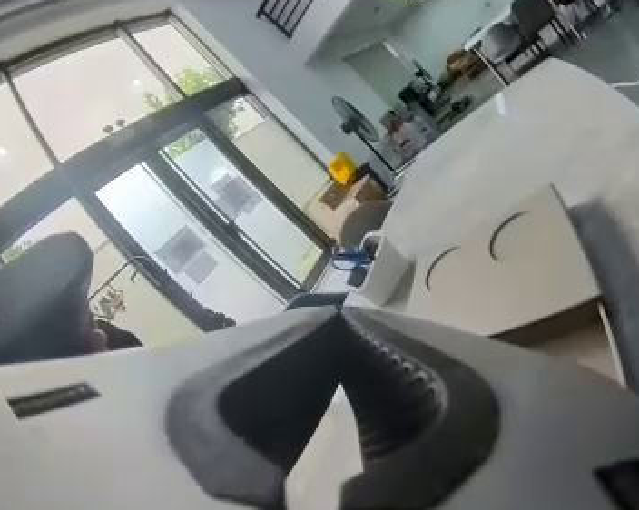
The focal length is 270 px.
How far from pixel (233, 224) is the box located at (500, 264)? Reply in plain English.
In the real scene, the box located at (500, 264) and pixel (233, 224) are separated by 2.5 m, point to point.
What's the depth to the box located at (500, 264)? Reply in plain English.
The depth of the box located at (500, 264) is 0.3 m.
Of the two, pixel (373, 166) and pixel (233, 224), which is closest to the camera? Reply in plain English.
For pixel (373, 166) versus pixel (233, 224), closer to the camera is pixel (233, 224).
Quick one: depth of pixel (100, 107)? Reply in plain English.
The distance between the lens and pixel (100, 107) is 2.1 m.
